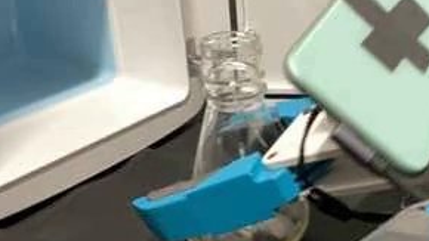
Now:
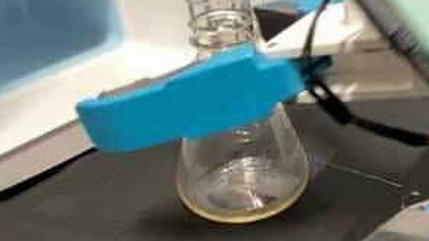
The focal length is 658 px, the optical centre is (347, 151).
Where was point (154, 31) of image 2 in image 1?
[147, 69]
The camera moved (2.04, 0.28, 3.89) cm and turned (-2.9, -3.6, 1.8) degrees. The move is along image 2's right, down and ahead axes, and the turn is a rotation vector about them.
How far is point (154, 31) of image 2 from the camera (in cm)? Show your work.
In image 1: (147, 69)
Lens distortion: small
Without the rotation = (147, 69) rotated by (2.9, 3.6, -1.8) degrees = (187, 42)
Shift in x = 187 - 154 = 33 px
Pixels from centre = 187 - 347 = -160 px
Depth = (focal length · move right - pixels from centre · move ahead) / shift = (658 · 2.04 - (-160) · 3.89) / 33 = (1342.32 - (-622.4)) / 33 = 1964.72 / 33 = 59.5 cm
